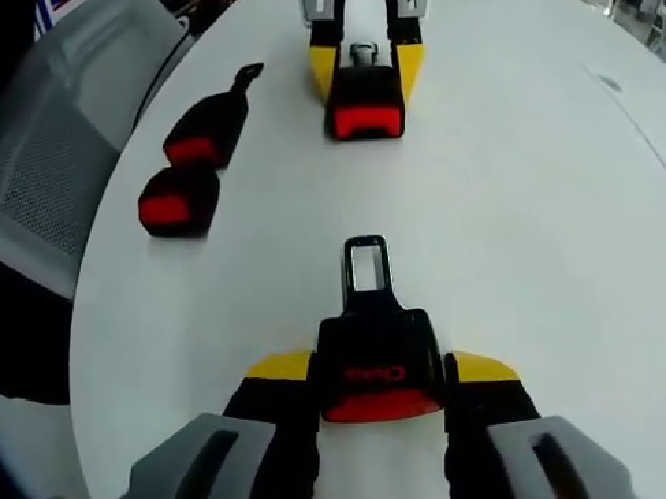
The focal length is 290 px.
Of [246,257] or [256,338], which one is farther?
[246,257]

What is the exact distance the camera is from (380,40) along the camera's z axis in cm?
28.5

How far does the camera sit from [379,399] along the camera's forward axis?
0.101 meters

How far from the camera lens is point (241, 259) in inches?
6.93

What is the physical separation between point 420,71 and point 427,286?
8.86 inches

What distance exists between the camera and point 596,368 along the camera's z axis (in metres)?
0.110

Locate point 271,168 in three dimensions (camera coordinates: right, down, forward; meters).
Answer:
(-0.046, -0.059, 0.206)

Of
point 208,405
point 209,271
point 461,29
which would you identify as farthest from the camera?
point 461,29

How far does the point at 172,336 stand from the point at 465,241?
192mm

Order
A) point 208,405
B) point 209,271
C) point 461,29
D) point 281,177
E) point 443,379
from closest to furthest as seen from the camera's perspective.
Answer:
point 443,379
point 208,405
point 209,271
point 281,177
point 461,29

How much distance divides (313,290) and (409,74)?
173mm

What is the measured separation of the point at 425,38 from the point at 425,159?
0.752 ft

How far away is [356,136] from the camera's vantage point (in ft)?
0.655

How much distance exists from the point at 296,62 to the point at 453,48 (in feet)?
0.632

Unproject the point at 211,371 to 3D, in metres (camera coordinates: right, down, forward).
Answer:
(-0.072, 0.071, 0.147)

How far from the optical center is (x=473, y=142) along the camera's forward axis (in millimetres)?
195

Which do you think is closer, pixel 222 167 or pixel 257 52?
pixel 222 167

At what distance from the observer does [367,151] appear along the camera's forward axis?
0.201 metres

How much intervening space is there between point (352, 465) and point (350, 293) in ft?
0.300

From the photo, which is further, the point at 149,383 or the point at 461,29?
the point at 461,29

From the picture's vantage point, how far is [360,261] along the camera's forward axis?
5.89 inches

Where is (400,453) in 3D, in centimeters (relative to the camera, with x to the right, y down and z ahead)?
(2.9, 10.3, 11.6)

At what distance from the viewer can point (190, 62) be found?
1.110 feet
